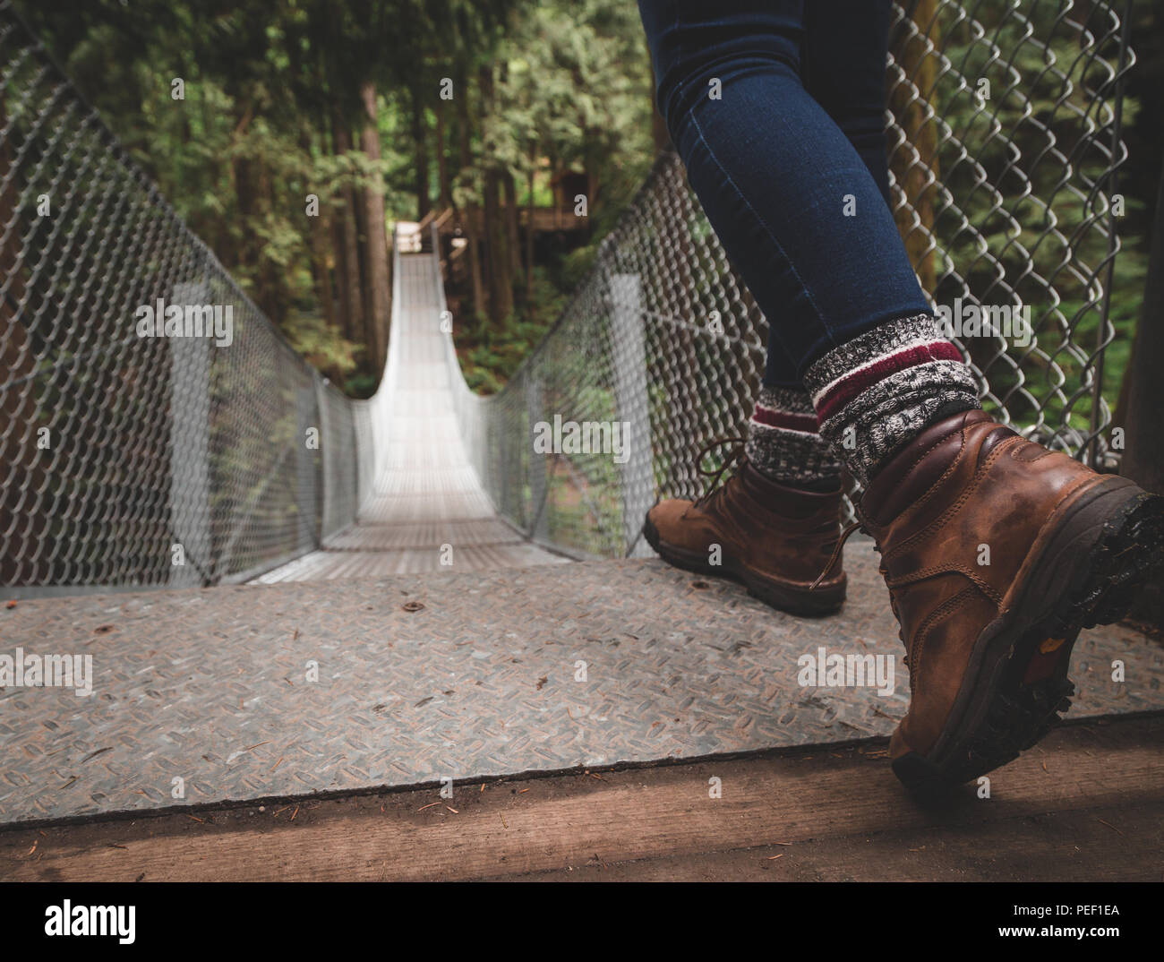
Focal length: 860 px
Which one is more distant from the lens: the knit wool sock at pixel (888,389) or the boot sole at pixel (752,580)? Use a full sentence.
Between the knit wool sock at pixel (888,389) and the boot sole at pixel (752,580), the one lying at greater depth is the boot sole.
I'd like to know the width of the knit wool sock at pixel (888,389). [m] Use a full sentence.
The width of the knit wool sock at pixel (888,389) is 0.085m.
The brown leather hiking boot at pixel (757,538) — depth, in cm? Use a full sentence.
From where the picture was taken, the brown leather hiking boot at pixel (757,538) is about 98.4cm away.
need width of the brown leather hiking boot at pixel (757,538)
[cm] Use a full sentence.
The brown leather hiking boot at pixel (757,538) has a width of 11.9cm.
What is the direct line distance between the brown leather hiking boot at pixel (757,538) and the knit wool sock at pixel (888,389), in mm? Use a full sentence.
distance from the brown leather hiking boot at pixel (757,538) to the knit wool sock at pixel (888,389) is roughly 381mm
